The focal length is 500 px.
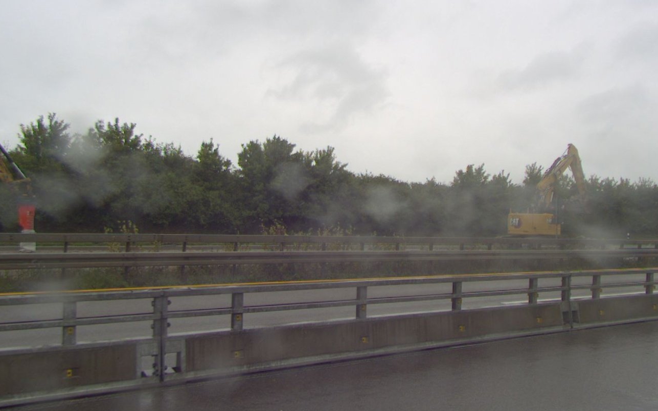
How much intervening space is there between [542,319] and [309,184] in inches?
1404

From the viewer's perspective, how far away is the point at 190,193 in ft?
118

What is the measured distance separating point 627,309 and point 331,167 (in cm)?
3628

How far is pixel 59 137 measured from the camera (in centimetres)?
3333

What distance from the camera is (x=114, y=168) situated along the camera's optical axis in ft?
112

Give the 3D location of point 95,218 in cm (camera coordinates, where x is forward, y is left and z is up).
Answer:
(3361, 1578, -83)

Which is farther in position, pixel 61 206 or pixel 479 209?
pixel 479 209

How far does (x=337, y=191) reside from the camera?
43225 millimetres

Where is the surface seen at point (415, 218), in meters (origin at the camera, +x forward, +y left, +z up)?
(48.46, -8.29, -1.26)

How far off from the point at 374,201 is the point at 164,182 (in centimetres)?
1876

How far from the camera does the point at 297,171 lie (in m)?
42.8

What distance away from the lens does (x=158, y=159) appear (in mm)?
37228

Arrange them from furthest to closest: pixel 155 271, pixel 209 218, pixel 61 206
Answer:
1. pixel 209 218
2. pixel 61 206
3. pixel 155 271

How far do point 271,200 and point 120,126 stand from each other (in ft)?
40.5

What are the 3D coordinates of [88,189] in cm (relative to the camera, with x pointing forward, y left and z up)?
(3255, 1570, 99)

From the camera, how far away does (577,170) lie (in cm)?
4166

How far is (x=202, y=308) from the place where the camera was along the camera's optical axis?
822 centimetres

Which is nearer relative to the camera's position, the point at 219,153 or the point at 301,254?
the point at 301,254

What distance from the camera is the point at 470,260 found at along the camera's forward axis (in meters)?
17.7

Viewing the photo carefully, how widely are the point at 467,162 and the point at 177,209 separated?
31711mm

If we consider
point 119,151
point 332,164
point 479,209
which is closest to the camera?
point 119,151

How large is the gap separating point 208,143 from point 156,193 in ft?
20.0
